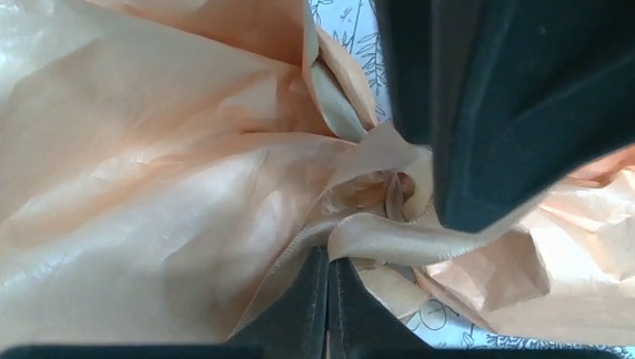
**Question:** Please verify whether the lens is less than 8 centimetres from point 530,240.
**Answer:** No.

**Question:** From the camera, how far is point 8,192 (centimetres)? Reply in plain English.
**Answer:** It's roughly 12.5 centimetres from the lens.

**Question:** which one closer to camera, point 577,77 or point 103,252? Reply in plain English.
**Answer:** Point 577,77 is closer.

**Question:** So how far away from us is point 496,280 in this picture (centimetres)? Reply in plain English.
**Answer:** It's about 15.1 centimetres away.

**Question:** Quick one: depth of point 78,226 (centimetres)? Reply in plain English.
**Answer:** It's 12.8 centimetres away.

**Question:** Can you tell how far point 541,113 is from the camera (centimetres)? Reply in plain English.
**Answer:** Roughly 6.8 centimetres from the viewpoint.

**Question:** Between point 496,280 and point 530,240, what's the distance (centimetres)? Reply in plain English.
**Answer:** That's roughly 2.0 centimetres.

